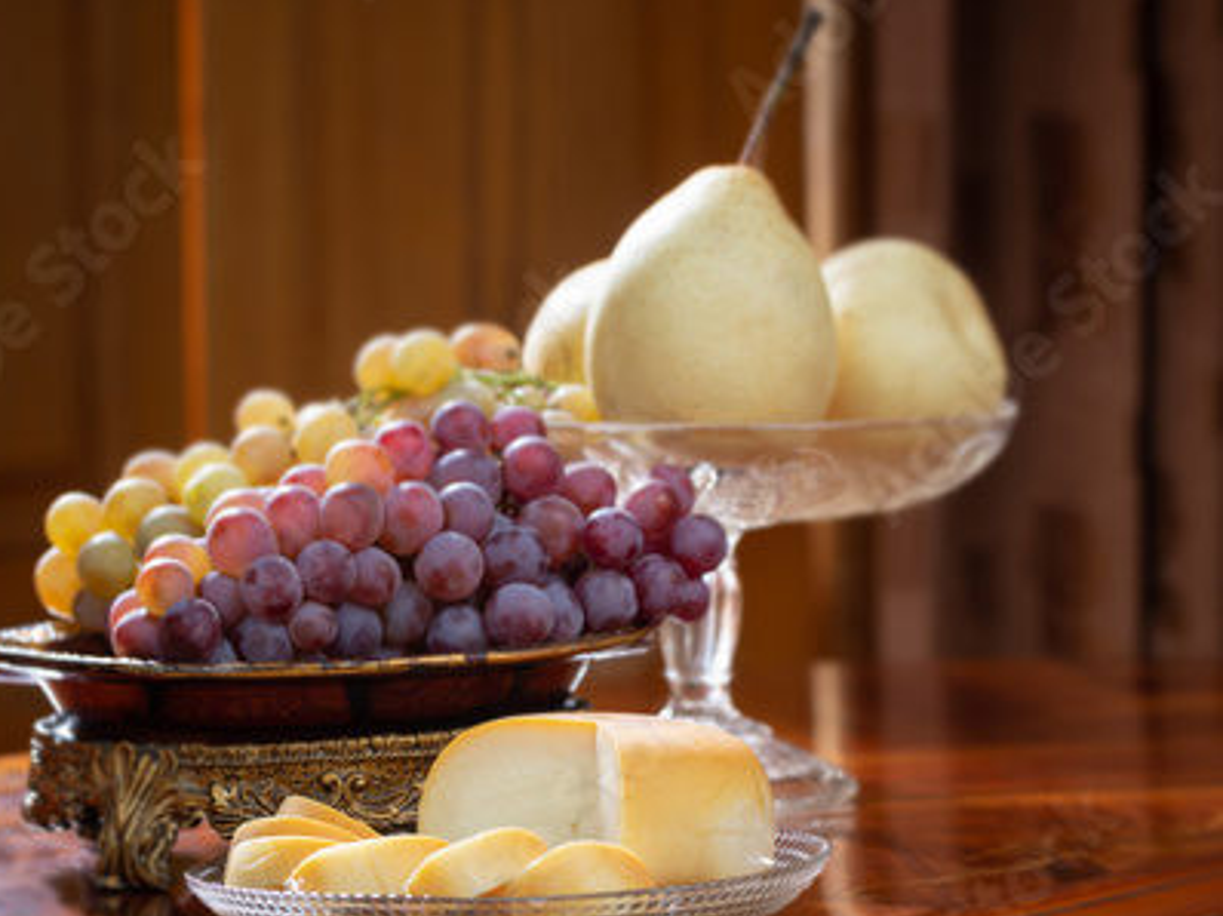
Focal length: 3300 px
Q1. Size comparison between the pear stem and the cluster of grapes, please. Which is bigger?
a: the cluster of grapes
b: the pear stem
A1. a

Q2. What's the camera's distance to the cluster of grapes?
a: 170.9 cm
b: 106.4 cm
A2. b

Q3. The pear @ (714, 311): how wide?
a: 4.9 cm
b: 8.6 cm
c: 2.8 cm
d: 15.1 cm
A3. b

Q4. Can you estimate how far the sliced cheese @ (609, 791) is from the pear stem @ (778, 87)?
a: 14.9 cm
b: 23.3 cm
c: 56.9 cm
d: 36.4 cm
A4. d

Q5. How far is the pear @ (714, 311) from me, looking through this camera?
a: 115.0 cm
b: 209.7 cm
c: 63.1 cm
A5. a

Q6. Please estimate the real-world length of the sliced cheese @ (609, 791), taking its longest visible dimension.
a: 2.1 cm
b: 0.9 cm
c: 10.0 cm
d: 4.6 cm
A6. c

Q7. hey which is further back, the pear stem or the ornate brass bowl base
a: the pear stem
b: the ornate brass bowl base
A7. a

